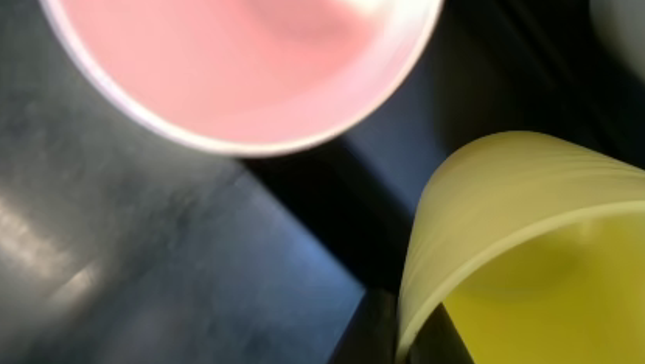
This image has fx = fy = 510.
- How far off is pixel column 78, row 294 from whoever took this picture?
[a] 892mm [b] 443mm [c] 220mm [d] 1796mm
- c
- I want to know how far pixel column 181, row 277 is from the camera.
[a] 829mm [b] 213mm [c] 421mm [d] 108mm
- b
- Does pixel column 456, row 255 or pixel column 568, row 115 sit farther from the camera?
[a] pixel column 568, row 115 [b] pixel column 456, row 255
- a
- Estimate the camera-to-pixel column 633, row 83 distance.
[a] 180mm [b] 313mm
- a
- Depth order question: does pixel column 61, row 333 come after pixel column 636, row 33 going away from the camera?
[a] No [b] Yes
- b
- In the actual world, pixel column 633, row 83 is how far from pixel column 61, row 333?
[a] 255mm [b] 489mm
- a
